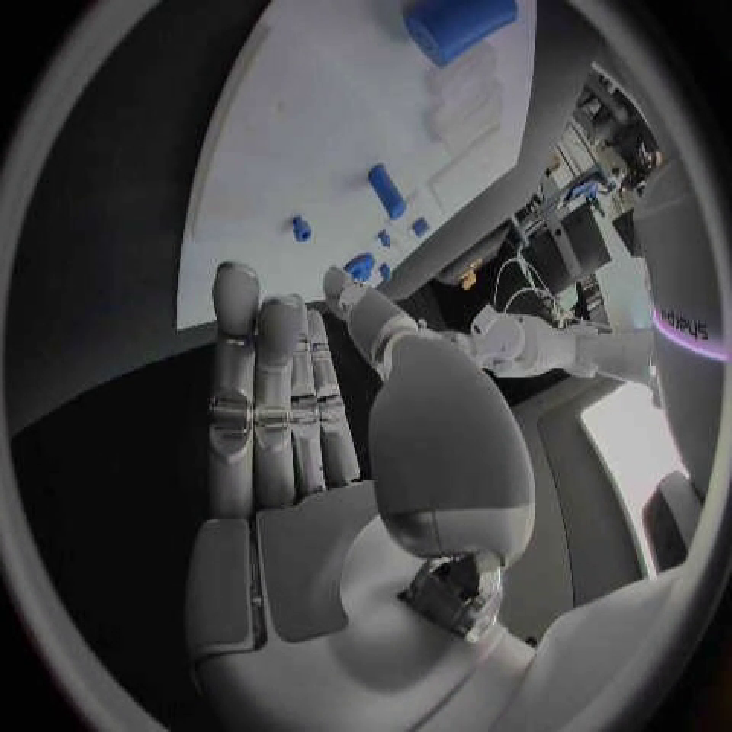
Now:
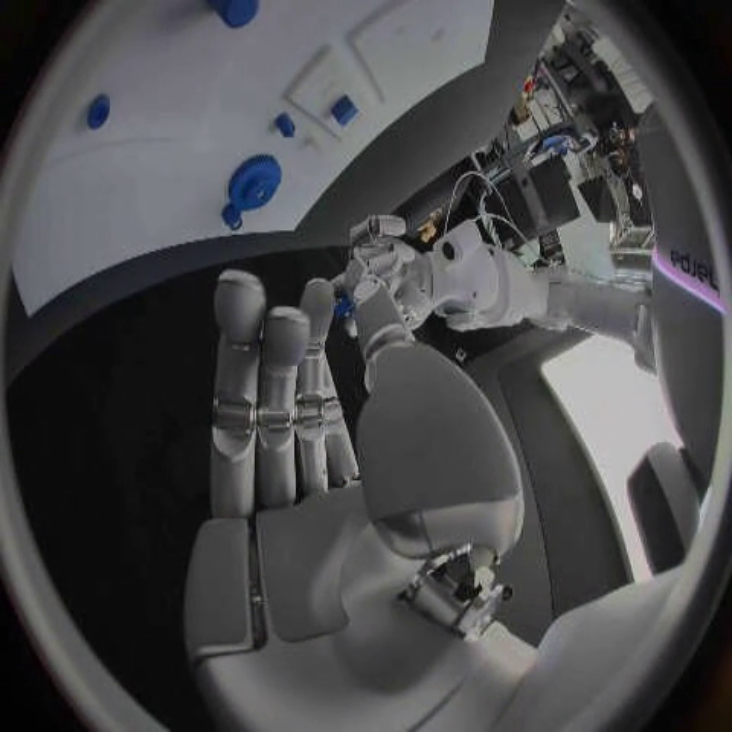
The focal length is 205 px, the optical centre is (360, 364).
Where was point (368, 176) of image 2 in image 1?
[426, 252]
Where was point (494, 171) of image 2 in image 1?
[531, 222]
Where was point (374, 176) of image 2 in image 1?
[430, 251]
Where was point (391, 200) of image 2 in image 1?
[440, 263]
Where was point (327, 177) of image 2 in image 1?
[399, 258]
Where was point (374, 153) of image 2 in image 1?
[433, 238]
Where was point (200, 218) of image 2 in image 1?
[316, 287]
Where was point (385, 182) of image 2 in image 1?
[437, 253]
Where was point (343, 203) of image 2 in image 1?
[405, 271]
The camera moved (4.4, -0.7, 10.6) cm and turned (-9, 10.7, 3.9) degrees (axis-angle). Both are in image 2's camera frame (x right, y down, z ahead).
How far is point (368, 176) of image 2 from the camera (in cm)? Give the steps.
Same point in image 1: (426, 252)
Lens distortion: too large to triangulate
Depth by eye ≈ 33.2 cm
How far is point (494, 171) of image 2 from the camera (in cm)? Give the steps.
Same point in image 1: (531, 222)
Lens distortion: too large to triangulate
Depth by eye ≈ 81.2 cm
